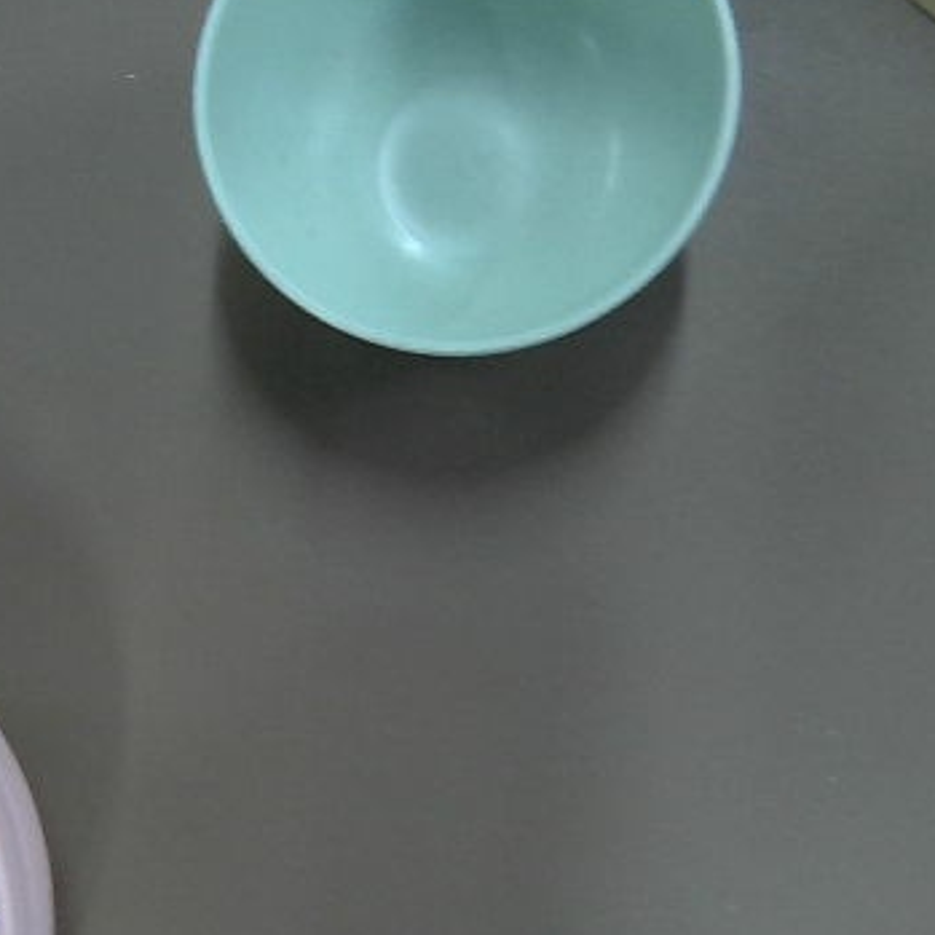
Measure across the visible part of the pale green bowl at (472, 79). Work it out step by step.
Actual span ≈ 13.4 cm
Edges: (196, 115), (735, 115)
Span in pixels = 735 − 196 = 539 px
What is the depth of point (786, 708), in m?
0.338
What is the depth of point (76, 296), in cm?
37.6
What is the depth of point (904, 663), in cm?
33.5
